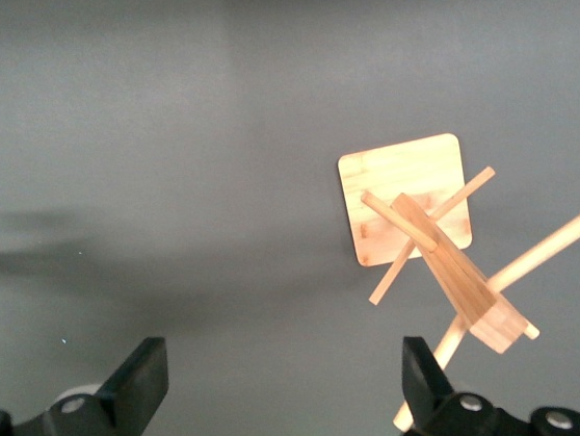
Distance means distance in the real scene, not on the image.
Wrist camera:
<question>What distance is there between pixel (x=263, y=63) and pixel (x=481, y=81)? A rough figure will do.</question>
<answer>11 inches</answer>
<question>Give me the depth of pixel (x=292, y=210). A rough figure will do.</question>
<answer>23 inches</answer>
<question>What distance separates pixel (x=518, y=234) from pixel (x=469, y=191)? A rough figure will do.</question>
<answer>9 inches</answer>
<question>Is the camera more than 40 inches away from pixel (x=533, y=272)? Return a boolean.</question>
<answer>false</answer>
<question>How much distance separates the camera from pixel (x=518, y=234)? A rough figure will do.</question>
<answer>22 inches</answer>
